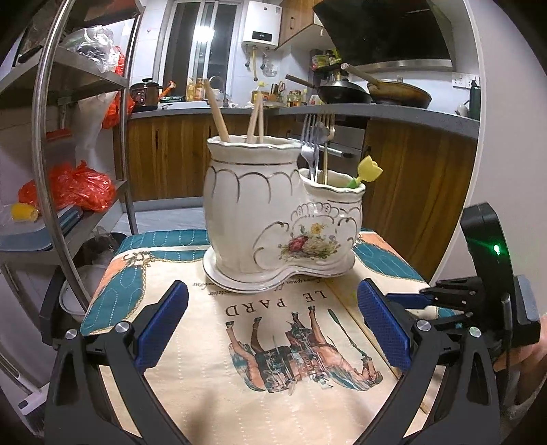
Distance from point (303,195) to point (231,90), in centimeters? 205.9
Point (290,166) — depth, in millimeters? 167
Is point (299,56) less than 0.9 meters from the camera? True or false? False.
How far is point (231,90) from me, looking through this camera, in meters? 1.744
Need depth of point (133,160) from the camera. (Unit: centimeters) 127.7
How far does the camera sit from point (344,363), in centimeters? 14.5
